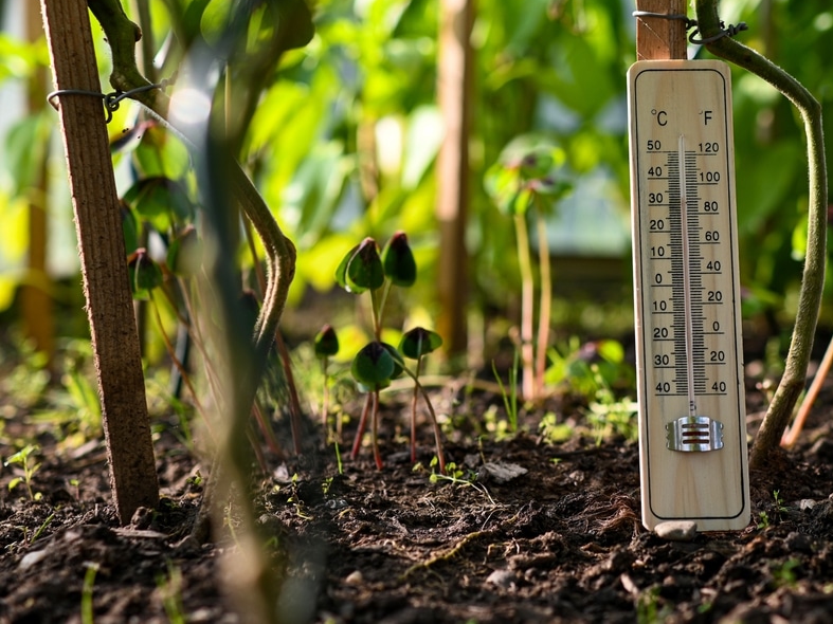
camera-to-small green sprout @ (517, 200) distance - 31.7in
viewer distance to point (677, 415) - 24.2in
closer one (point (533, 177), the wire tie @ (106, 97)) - the wire tie @ (106, 97)
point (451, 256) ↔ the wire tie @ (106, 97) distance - 16.8in
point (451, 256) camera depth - 39.9in
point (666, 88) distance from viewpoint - 24.4in
